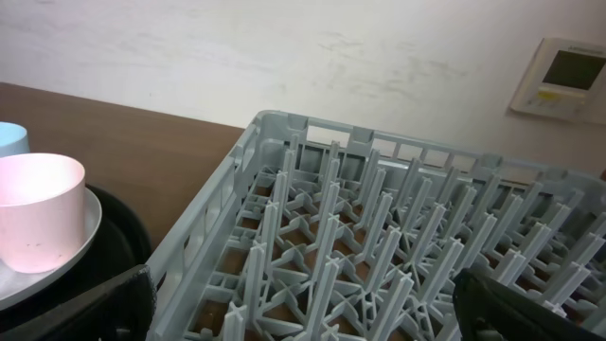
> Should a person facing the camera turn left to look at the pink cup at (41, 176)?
No
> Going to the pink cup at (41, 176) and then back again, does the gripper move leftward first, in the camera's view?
Yes
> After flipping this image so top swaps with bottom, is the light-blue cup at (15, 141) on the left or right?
Left
